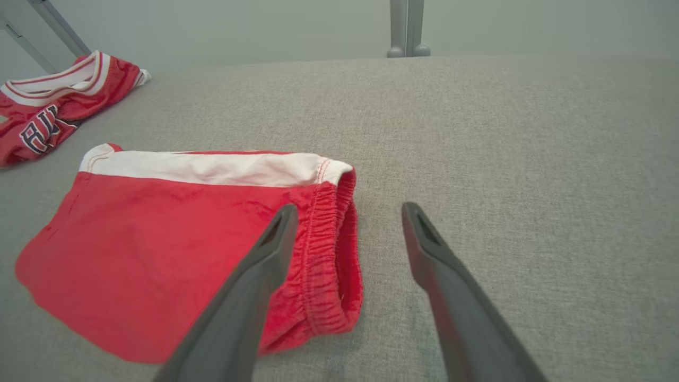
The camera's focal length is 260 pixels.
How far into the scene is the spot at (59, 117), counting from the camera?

Estimated at 34.9cm.

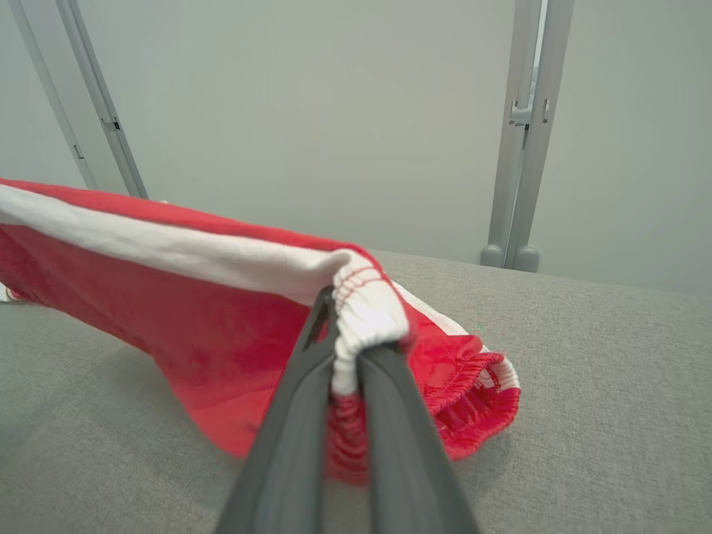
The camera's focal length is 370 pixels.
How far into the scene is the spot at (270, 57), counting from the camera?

Estimated at 67.5cm.

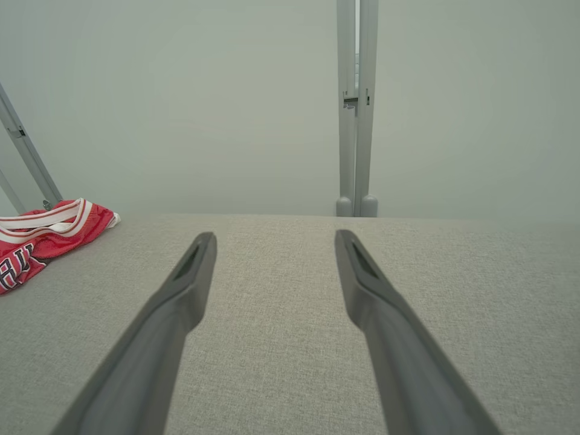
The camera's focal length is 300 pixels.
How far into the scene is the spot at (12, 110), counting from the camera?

Estimated at 77.9cm.

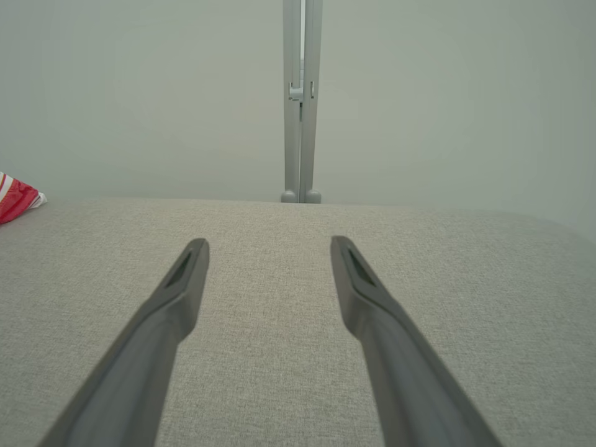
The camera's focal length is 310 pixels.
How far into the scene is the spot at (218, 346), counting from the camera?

Estimated at 24.2cm.

